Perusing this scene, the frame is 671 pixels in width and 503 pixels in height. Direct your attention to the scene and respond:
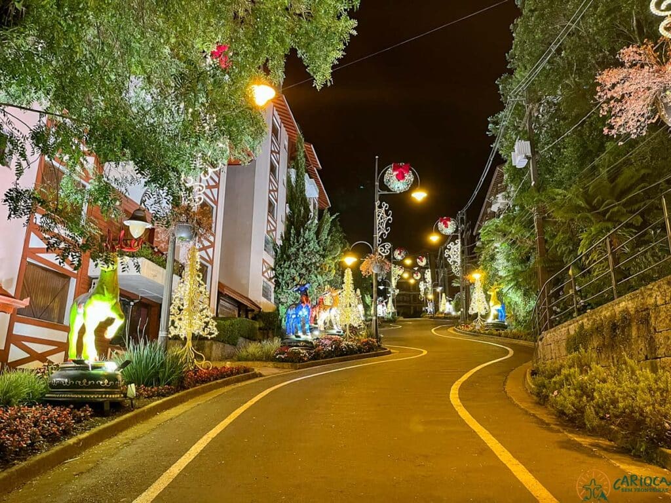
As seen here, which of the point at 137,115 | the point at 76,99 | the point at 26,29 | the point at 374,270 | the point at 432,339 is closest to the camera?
the point at 26,29

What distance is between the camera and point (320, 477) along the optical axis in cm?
508

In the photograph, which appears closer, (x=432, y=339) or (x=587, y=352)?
(x=587, y=352)

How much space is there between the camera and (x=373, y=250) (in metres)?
27.1

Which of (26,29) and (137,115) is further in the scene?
(137,115)

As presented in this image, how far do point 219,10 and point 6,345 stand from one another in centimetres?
1056

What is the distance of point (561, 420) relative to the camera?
26.1 feet

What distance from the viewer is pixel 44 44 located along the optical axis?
5.68 m

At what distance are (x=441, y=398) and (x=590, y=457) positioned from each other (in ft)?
15.0

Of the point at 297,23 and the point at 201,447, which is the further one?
the point at 297,23

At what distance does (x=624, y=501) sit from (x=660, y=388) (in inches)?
97.7

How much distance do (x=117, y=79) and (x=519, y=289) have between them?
2248cm

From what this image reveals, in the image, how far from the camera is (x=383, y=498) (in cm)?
446

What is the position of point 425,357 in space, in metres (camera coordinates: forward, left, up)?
(20.50, -3.56, -4.18)

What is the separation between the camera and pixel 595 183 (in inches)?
677

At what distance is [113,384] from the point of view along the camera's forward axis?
8.13 meters

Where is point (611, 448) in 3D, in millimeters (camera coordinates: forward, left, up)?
(6105, -3244, -2326)

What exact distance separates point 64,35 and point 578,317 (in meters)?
10.4

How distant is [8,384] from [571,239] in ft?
61.3

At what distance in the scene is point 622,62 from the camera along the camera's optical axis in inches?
700

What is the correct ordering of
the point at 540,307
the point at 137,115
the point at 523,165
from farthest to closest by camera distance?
the point at 523,165 → the point at 540,307 → the point at 137,115

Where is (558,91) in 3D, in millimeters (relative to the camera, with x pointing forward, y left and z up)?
(21219, -9130, 6556)

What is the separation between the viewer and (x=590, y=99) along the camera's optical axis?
1891cm
